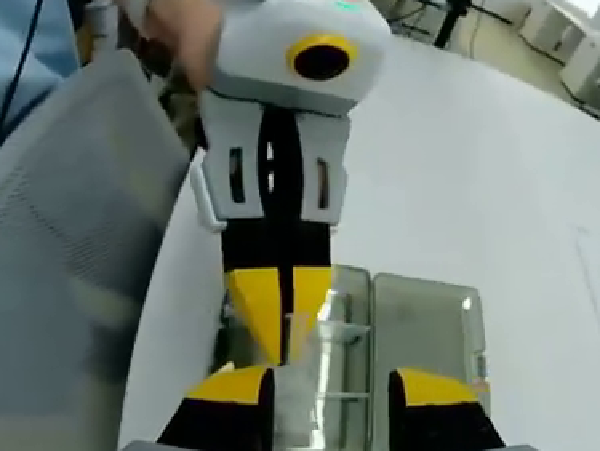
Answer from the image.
Q: Tell me the distance from the viewpoint to the spot at (106, 442).
A: The depth is 227 mm.
Q: How far is the spot at (460, 315) from me, looking through this camera?
A: About 292 mm.
Q: For the spot at (364, 283) and the spot at (332, 223), how much farther from the camera is the first?
A: Just about 115 mm.
Q: How far away does the spot at (87, 319) sit from the point where this was shot?
A: The camera is 262 mm from the spot at (87, 319).
